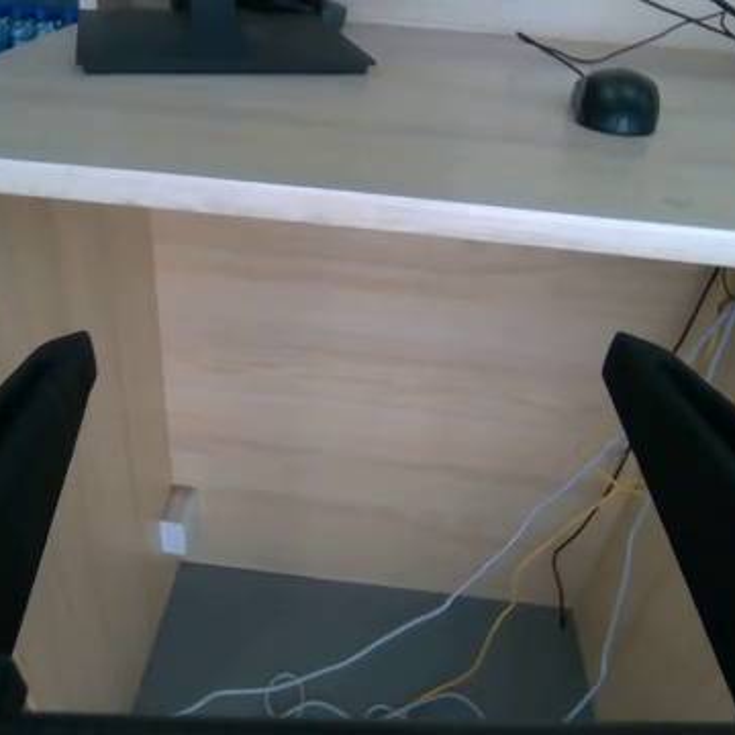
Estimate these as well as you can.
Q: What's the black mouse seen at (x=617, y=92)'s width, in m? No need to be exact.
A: 0.05
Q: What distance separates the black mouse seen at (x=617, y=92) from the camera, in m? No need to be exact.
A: 0.42
